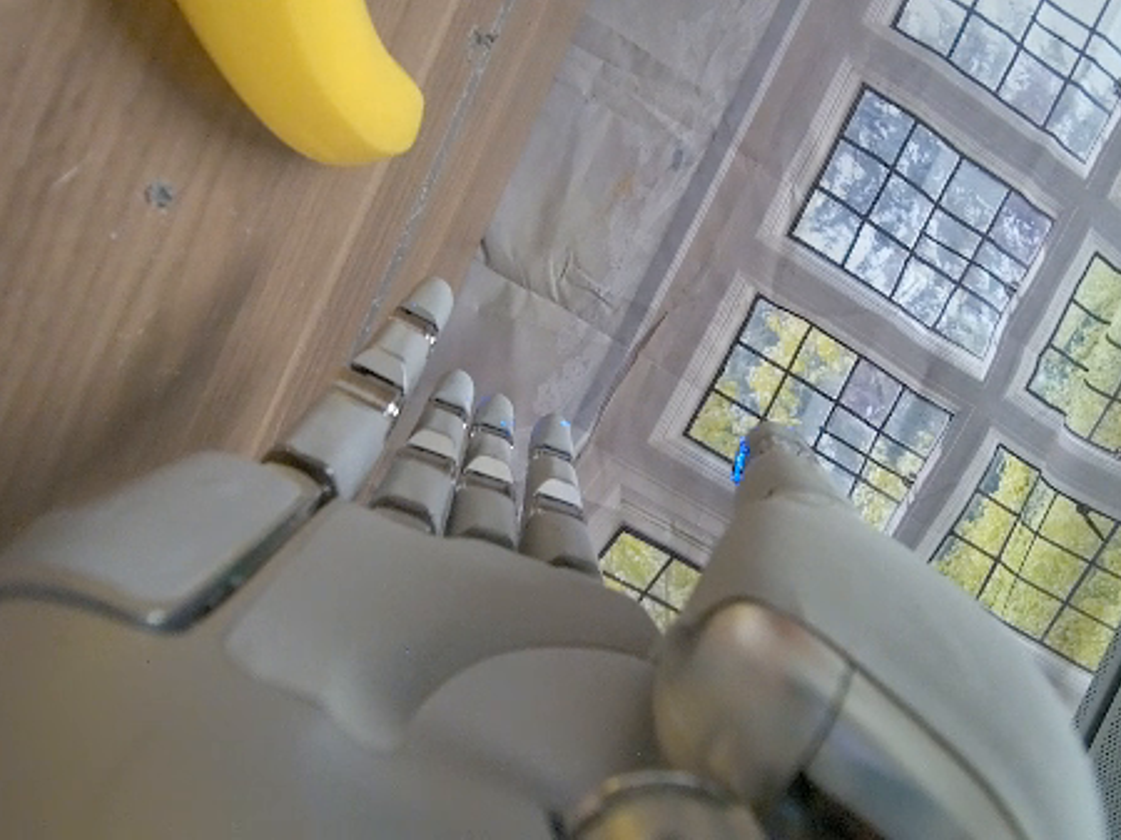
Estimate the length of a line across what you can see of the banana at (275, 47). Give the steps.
Real size ≈ 3.2 cm
Edges: (223, 73), (365, 5)
Size in pixels = √((365 − 223)² + (73 − 5)²) = 157 px
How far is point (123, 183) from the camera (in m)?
0.121
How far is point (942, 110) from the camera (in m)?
0.592
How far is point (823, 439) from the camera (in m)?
0.617
